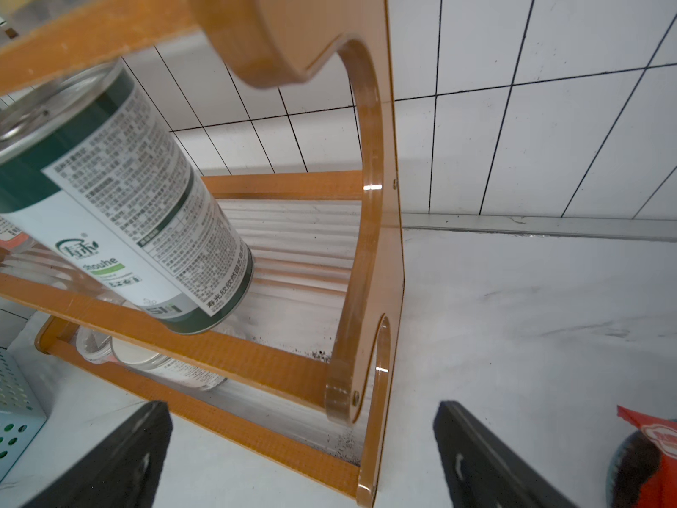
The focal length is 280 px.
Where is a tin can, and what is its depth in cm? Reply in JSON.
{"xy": [77, 164], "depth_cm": 10.0}
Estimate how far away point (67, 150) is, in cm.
9.8
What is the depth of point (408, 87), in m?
0.272
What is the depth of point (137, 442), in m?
0.078
